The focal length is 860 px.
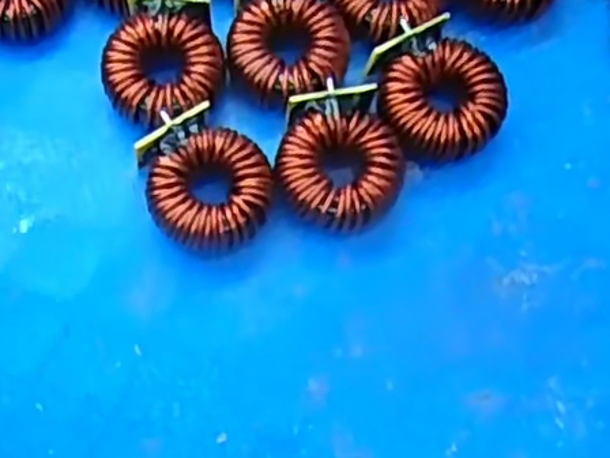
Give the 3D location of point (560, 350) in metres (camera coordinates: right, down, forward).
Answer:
(0.073, 0.035, 0.256)

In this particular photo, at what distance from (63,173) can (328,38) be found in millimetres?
91

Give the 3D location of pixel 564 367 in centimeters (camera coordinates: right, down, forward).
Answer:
(7.4, 4.0, 25.4)

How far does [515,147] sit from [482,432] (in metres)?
0.089

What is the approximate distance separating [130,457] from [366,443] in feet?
0.219

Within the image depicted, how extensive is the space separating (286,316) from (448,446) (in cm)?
5.8

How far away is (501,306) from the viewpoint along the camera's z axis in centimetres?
25.9

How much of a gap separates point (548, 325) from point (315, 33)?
0.111m

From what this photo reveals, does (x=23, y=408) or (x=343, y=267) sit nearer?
(x=23, y=408)

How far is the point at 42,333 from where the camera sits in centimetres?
24.4

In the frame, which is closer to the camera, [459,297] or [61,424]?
[61,424]

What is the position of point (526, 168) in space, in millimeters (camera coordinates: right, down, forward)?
(67, -18, 274)

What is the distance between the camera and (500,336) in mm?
256

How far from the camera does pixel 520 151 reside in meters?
0.276

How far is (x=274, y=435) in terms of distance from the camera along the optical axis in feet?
0.791

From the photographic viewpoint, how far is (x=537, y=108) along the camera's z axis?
0.282 metres

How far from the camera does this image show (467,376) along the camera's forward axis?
0.825 ft

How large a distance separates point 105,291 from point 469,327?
0.107 m

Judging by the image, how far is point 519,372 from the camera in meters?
0.253

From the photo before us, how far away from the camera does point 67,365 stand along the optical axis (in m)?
0.242
